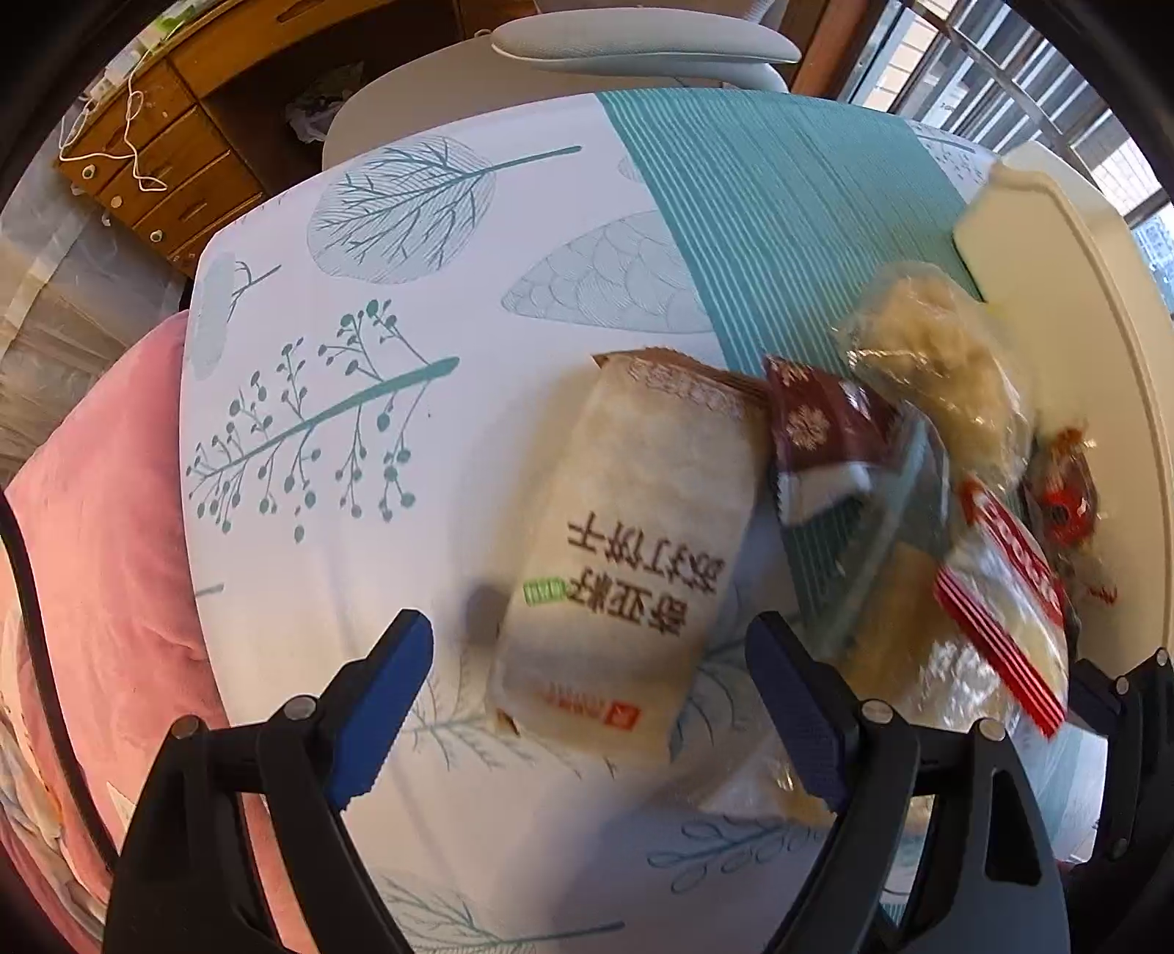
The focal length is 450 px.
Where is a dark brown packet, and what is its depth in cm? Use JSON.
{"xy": [815, 434], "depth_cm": 11.9}
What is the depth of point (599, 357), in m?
0.132
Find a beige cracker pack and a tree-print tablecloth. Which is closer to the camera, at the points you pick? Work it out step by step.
Beige cracker pack: at (630, 557), depth ≈ 12.3 cm
Tree-print tablecloth: at (366, 352), depth ≈ 14.4 cm
Comparison: 12.3 < 14.4
Closer: beige cracker pack
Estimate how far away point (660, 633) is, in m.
0.120
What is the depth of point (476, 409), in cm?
14.2
